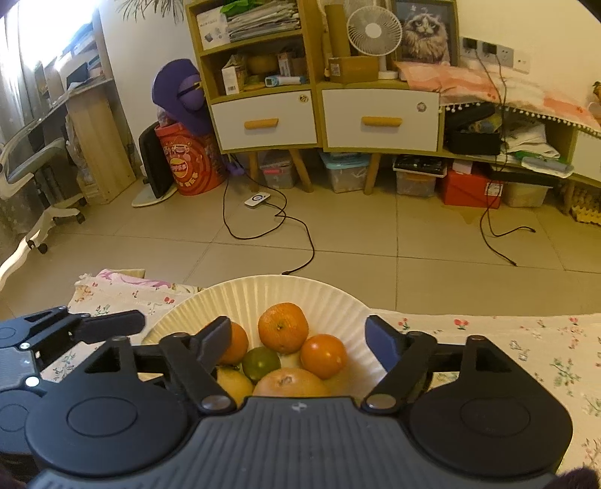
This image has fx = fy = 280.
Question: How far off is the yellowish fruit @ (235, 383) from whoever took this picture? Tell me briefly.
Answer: Measured from the camera, the yellowish fruit @ (235, 383) is 17.3 cm away.

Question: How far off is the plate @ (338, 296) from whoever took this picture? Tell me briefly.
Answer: Measured from the camera, the plate @ (338, 296) is 21.7 cm away.

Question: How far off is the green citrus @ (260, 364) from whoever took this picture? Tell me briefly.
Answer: Measured from the camera, the green citrus @ (260, 364) is 18.9 cm away.

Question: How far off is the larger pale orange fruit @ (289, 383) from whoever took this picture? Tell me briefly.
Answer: Measured from the camera, the larger pale orange fruit @ (289, 383) is 16.2 cm away.

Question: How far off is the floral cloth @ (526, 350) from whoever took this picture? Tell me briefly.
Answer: Measured from the camera, the floral cloth @ (526, 350) is 17.7 cm away.

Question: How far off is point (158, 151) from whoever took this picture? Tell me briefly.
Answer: Measured from the camera, point (158, 151) is 108.6 cm away.

